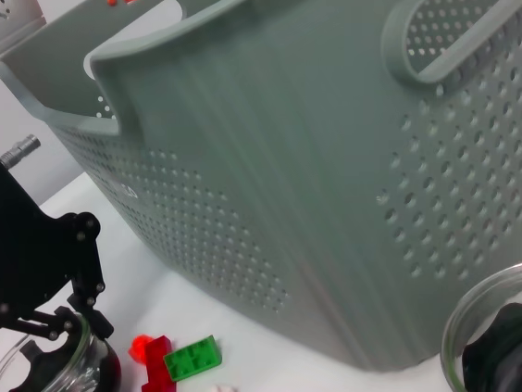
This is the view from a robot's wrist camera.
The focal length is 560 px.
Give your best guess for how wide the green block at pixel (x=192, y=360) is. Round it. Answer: 2cm
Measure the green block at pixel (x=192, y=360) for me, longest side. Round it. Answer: 3cm
